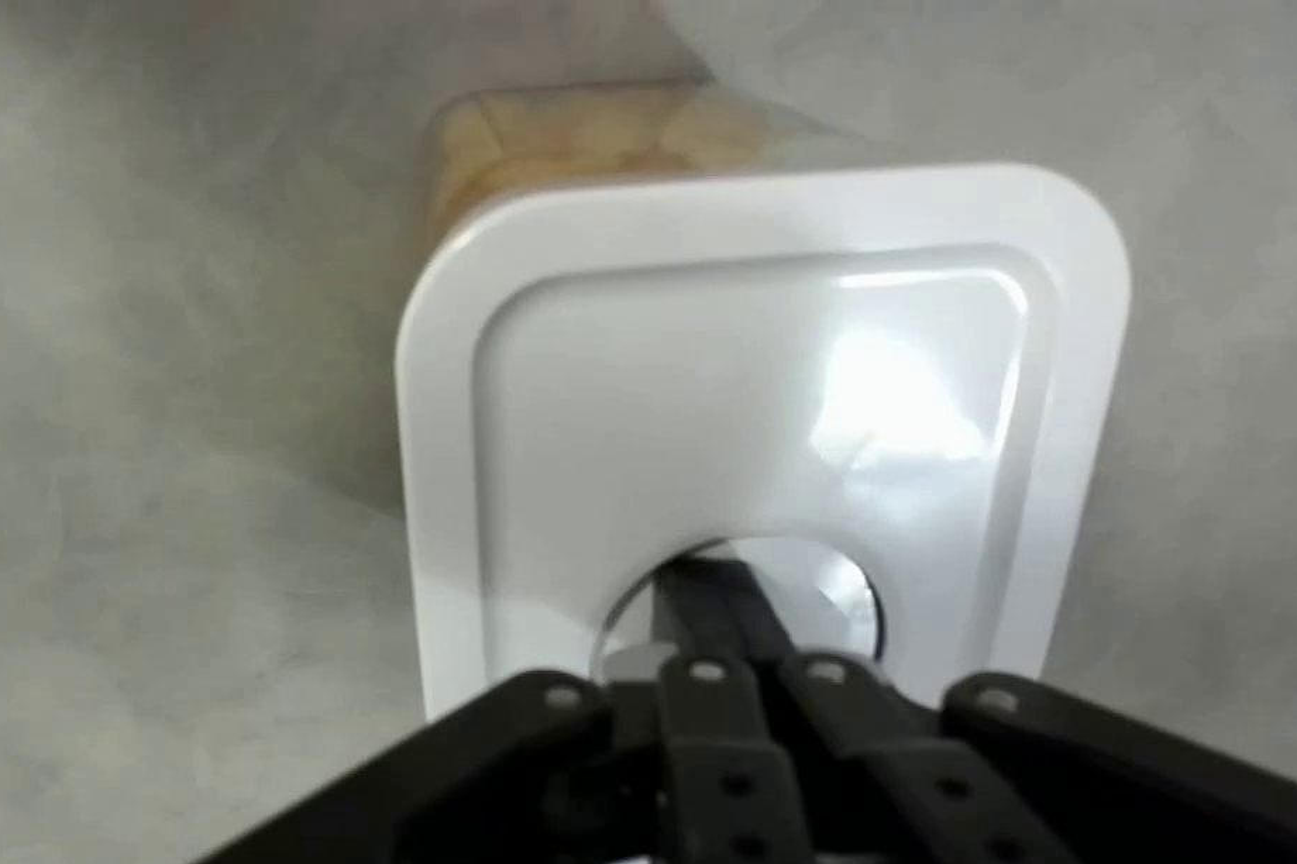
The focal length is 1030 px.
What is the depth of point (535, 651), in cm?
17.1
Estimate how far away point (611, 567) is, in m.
0.165
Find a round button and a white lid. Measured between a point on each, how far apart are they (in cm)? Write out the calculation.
Round button: pixel (808, 585), depth ≈ 17.0 cm
White lid: pixel (639, 410), depth ≈ 15.3 cm
Offset in the image plane ≈ 4.0 cm
Depth offset = 17.0 - 15.3 = 1.7 cm
Distance = √(offset in the image plane² + depth offset²) = √(4.0² + 1.7²) = 4.3 cm
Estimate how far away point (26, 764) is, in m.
0.375
